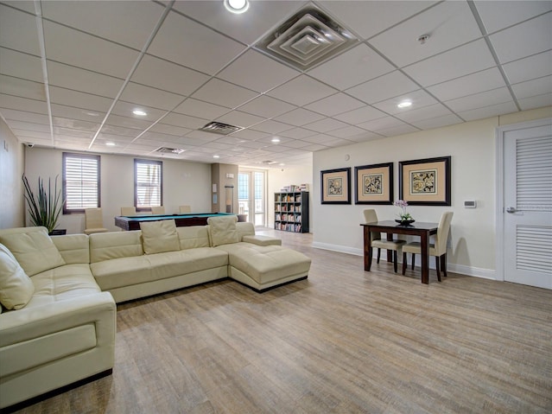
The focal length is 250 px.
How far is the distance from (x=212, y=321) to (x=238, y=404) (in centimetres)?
114

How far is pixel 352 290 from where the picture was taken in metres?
3.45

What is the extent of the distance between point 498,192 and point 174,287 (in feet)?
16.3

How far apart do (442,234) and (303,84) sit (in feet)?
9.94

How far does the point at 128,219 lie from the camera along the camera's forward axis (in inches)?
228

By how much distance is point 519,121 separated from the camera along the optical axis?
367 cm

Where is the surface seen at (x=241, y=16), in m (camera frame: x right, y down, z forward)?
(-0.24, -1.32, 1.75)

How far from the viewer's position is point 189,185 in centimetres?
851

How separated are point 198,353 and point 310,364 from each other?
2.99 feet

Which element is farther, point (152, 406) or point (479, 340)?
point (479, 340)

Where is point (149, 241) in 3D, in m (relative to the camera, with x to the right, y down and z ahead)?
(-1.85, 0.50, 3.66)

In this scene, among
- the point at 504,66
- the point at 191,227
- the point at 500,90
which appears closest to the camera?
the point at 504,66

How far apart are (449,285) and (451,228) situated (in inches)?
45.3

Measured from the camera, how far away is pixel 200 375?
1807 millimetres

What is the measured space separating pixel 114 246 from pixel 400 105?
4.34 metres

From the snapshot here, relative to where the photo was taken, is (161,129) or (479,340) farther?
(161,129)

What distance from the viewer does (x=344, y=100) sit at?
10.6 ft

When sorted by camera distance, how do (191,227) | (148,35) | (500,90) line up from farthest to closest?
(191,227) > (500,90) > (148,35)

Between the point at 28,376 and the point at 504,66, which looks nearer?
the point at 28,376

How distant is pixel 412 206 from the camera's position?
4.79m

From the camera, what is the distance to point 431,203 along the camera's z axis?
14.9 feet

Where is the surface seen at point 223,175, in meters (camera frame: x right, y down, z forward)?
(-1.84, -1.08, 8.76)

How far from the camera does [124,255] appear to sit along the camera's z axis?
11.5 feet
